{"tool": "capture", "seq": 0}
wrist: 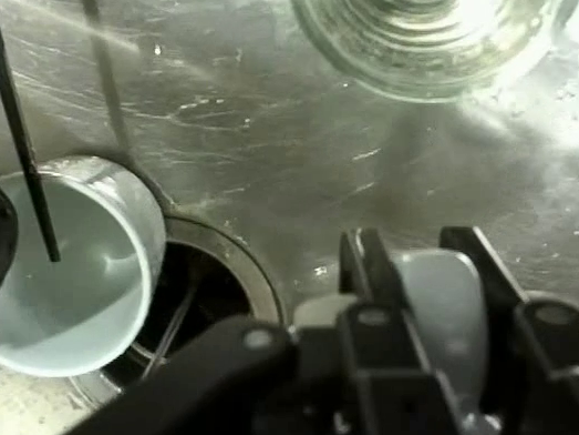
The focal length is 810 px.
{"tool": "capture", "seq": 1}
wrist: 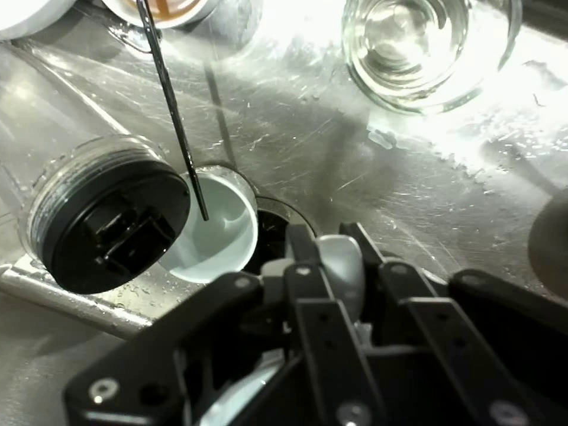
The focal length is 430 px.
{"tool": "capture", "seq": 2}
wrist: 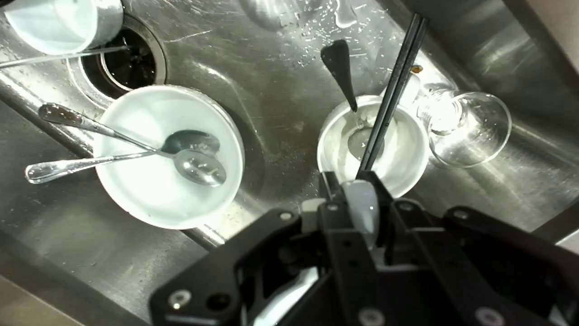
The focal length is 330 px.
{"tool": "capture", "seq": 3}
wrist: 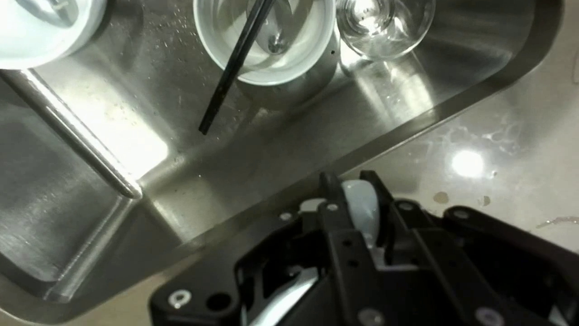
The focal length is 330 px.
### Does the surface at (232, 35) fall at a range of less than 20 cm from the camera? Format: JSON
{"answer": false}

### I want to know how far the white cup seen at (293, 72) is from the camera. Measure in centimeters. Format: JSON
{"answer_cm": 27.6}

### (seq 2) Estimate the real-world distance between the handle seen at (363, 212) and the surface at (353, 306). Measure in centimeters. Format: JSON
{"answer_cm": 6.9}

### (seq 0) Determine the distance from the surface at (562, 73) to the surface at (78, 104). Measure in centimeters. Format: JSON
{"answer_cm": 21.9}

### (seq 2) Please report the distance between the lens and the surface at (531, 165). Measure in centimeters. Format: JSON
{"answer_cm": 32.2}

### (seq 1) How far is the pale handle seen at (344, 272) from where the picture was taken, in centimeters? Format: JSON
{"answer_cm": 14.0}

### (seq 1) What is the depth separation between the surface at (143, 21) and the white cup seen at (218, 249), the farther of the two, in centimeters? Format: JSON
{"answer_cm": 10.2}

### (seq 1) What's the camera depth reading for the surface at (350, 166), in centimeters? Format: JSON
{"answer_cm": 37.4}

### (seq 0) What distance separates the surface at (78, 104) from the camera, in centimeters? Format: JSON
{"answer_cm": 37.9}

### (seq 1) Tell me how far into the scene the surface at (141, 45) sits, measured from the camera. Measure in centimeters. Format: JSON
{"answer_cm": 35.2}

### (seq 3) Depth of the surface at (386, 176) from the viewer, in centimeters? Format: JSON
{"answer_cm": 19.8}

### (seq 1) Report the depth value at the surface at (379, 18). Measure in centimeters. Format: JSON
{"answer_cm": 32.7}

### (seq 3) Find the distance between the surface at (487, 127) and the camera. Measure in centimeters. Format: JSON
{"answer_cm": 18.5}

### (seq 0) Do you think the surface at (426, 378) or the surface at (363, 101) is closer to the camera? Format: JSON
{"answer": "surface at (426, 378)"}

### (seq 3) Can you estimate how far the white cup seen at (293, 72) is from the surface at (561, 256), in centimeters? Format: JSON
{"answer_cm": 22.1}

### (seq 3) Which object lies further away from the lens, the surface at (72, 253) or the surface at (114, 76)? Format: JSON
{"answer": "surface at (114, 76)"}

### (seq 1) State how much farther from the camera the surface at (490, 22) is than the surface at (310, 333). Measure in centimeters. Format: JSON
{"answer_cm": 21.7}

